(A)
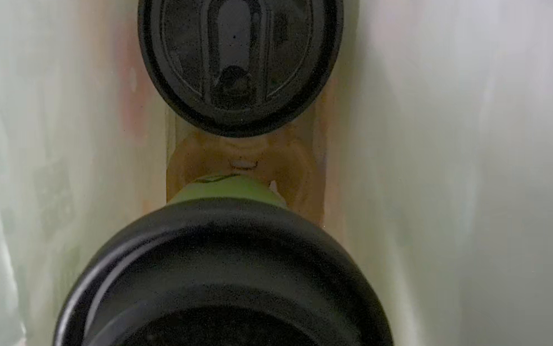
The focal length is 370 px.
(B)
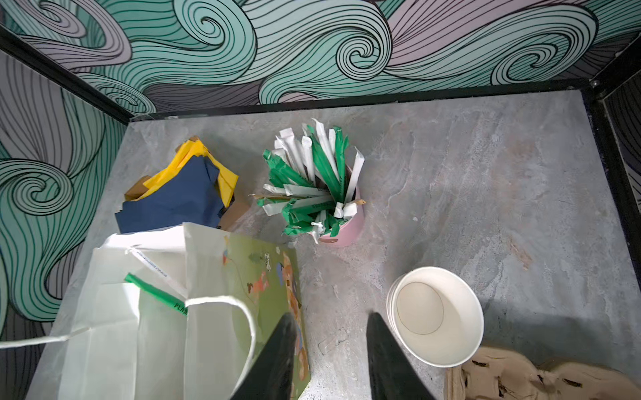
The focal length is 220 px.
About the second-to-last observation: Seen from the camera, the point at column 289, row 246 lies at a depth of 8.5 centimetres.
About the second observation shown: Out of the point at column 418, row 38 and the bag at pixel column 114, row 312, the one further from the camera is the point at column 418, row 38.
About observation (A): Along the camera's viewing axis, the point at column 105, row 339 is 6.9 centimetres out.
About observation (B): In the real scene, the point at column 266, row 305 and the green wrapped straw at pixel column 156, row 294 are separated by 12.5 centimetres, point to point.
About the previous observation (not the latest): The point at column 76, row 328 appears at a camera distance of 7.8 centimetres.
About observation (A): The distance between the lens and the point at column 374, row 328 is 9.1 centimetres.
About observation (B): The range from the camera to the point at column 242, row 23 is 42.6 centimetres.
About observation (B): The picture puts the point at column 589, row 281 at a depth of 34.7 centimetres.
